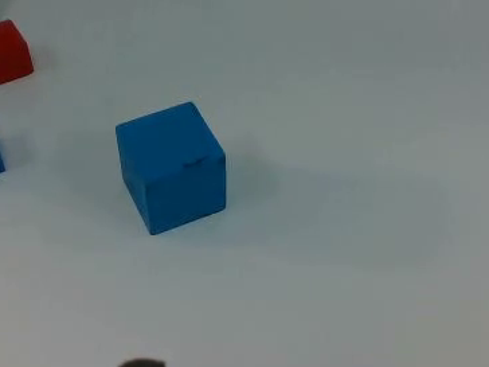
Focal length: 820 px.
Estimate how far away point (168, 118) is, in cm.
47.8
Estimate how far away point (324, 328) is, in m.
0.440
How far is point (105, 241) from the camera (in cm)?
48.1
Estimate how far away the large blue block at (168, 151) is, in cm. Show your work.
Physical span ≈ 6.8 cm
Endpoints: (155, 111), (192, 221)
Apparent span = √((192 − 155)² + (221 − 111)²) = 116 px
Distance from the camera = focal length × physical span ÷ apparent span = 820 × 6.8 ÷ 116 = 48.1 cm
